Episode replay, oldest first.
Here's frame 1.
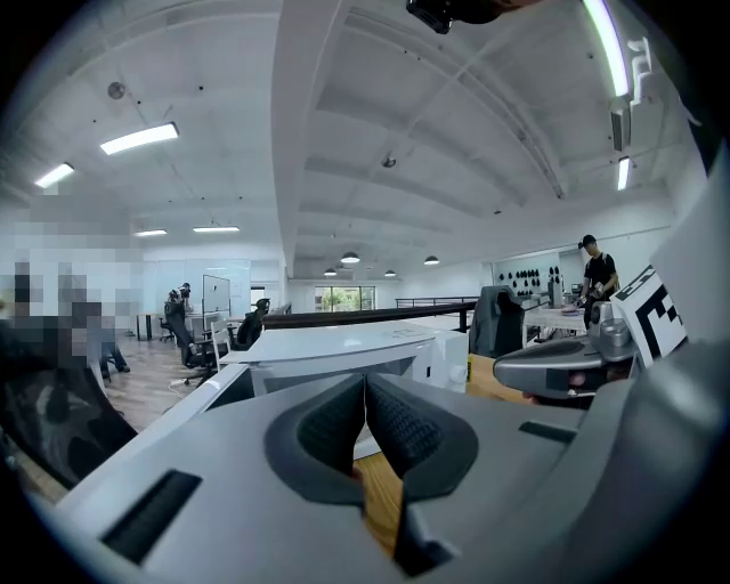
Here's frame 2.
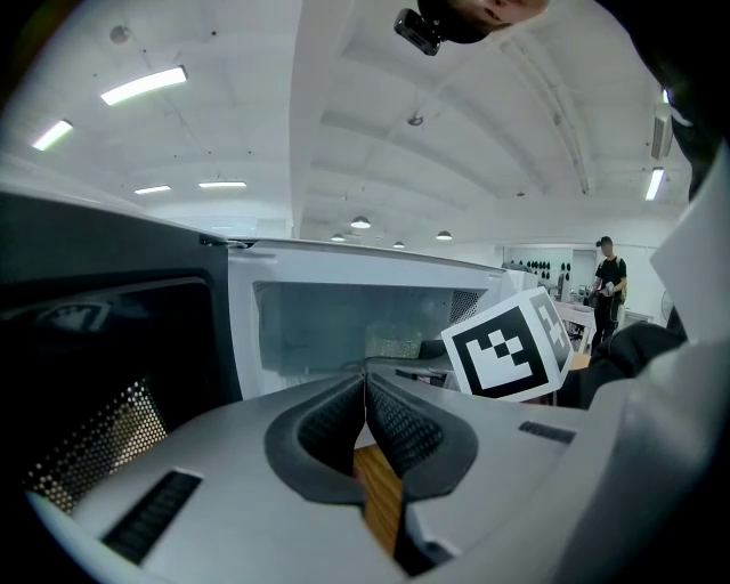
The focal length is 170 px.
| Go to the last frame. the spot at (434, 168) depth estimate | 400 cm |
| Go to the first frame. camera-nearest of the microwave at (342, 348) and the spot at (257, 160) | The microwave at (342, 348) |
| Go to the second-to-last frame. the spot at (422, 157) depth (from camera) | 306 cm |
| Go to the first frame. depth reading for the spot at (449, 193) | 429 cm |
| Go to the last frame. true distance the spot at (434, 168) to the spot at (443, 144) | 96 cm |
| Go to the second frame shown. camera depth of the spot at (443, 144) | 304 cm |
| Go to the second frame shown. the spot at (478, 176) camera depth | 393 cm |
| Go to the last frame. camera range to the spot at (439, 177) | 438 cm |
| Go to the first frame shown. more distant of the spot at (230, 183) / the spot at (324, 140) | The spot at (230, 183) |
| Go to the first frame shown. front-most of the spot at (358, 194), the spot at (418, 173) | The spot at (418, 173) |
